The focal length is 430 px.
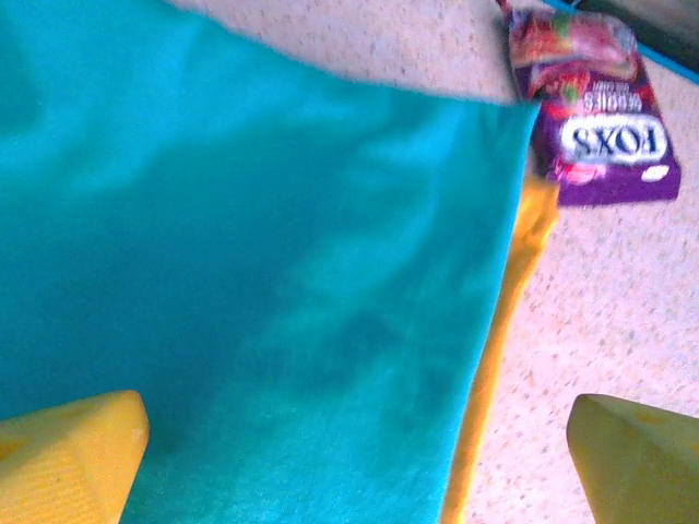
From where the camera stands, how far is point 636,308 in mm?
287

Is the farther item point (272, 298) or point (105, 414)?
point (272, 298)

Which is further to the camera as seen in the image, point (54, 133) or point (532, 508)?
point (532, 508)

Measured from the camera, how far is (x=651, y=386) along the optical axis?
270 mm

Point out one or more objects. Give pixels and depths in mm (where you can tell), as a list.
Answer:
- folded teal t-shirt (251, 262): 129 mm
- yellow-orange t-shirt (498, 323)
- purple snack packet (590, 109): 294 mm

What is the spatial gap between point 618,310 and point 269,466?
264 mm

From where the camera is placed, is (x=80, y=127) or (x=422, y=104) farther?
(x=422, y=104)

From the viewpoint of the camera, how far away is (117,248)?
123 mm

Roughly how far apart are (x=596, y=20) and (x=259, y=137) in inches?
12.43

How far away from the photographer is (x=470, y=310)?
0.452 ft

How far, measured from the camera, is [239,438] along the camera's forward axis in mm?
111

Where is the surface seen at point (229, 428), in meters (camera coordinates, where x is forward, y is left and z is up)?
(0.111, 0.031, -0.044)

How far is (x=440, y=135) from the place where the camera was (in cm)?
15.3

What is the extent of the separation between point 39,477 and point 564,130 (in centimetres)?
31.9

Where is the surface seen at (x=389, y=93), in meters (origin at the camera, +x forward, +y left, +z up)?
(0.158, -0.015, 0.063)

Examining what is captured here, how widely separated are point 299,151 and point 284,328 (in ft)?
0.199

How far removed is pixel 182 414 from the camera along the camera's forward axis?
0.110 m

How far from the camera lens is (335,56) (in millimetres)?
276
